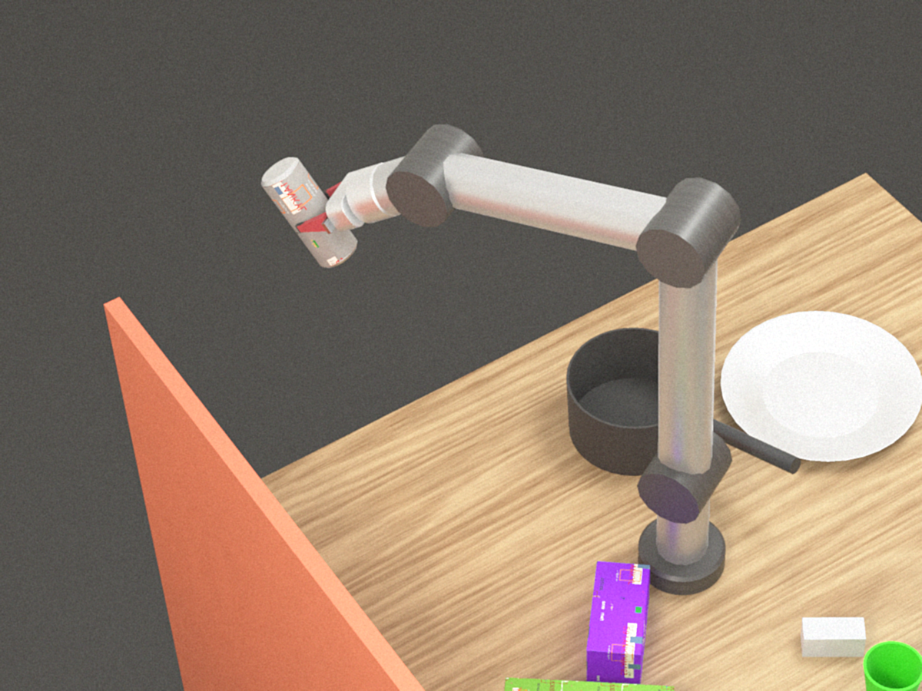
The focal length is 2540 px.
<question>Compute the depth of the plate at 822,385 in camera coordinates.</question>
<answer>Approx. 329 centimeters.</answer>
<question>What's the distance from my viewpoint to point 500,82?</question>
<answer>Approx. 466 centimeters.</answer>
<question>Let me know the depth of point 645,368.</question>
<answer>Approx. 329 centimeters.</answer>
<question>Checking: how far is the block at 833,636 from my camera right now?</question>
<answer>Approx. 298 centimeters.</answer>
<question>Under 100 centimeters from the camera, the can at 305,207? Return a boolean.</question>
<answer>False</answer>
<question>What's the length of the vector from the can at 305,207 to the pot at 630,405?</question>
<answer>Approx. 55 centimeters.</answer>
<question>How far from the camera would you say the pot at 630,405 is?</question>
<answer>Approx. 328 centimeters.</answer>
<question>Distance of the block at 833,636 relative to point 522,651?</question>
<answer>Approx. 37 centimeters.</answer>
